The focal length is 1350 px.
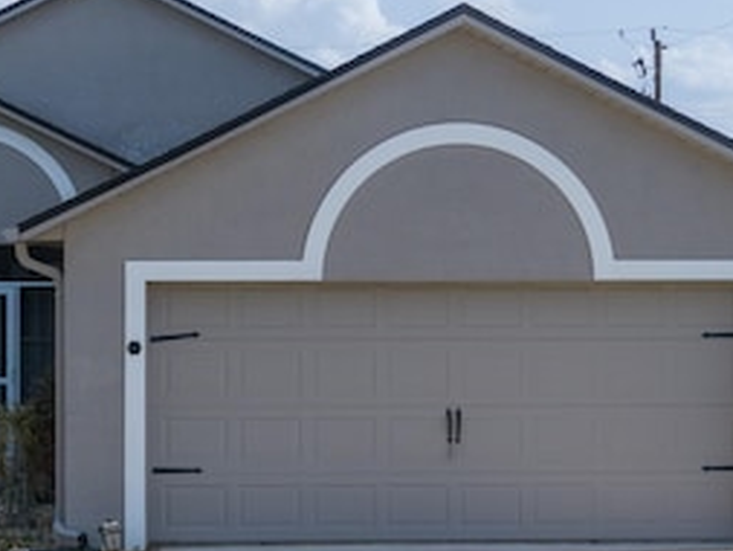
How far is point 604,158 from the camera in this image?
11126 mm

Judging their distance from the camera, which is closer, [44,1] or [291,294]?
[291,294]

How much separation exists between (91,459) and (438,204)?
137 inches

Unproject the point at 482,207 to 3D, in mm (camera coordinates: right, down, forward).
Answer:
(935, -553, 11044)

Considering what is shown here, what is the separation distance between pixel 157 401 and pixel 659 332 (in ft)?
13.8

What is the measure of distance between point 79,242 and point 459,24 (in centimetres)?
352

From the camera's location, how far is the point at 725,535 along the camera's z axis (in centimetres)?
1151

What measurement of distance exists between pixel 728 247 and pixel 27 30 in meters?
9.71

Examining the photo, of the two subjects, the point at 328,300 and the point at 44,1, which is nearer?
the point at 328,300

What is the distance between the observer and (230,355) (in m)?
11.1

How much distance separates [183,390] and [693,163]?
456cm

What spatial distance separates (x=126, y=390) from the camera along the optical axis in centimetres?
1076

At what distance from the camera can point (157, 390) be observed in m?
11.0

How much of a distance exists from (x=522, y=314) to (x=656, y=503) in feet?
6.33

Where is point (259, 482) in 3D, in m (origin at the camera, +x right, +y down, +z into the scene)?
(-0.89, 1.71, 11.14)

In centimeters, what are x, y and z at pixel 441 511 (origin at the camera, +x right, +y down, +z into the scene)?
(62, 196, 1129)

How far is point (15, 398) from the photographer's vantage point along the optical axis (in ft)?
50.1

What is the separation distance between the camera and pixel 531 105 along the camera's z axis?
11.1m

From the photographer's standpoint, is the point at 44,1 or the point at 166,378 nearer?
the point at 166,378

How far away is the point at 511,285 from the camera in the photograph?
1132cm

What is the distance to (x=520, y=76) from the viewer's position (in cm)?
1108
